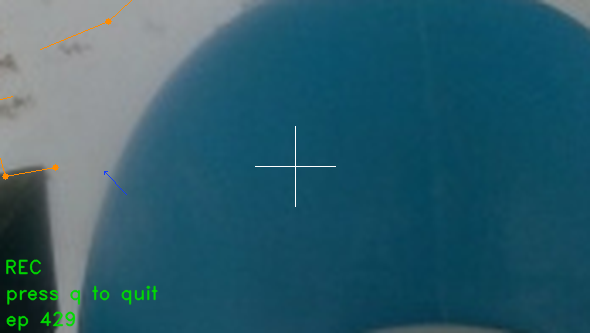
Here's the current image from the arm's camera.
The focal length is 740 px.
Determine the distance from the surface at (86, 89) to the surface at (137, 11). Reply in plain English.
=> Estimated: 2.8 cm.
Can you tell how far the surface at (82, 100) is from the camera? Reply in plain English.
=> Roughly 21.5 cm.
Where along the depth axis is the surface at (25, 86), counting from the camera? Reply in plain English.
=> Estimated at 21.3 cm.
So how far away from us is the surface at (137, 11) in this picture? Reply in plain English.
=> It's roughly 21.0 cm from the lens.
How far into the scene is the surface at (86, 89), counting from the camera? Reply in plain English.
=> I'd estimate 21.4 cm.
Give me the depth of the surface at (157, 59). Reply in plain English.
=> Estimated at 21.3 cm.
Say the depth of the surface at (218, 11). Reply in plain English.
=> Roughly 21.1 cm.
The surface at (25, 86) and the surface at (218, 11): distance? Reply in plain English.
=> That's roughly 6.2 cm.
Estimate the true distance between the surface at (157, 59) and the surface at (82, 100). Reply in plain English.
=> approx 2.6 cm
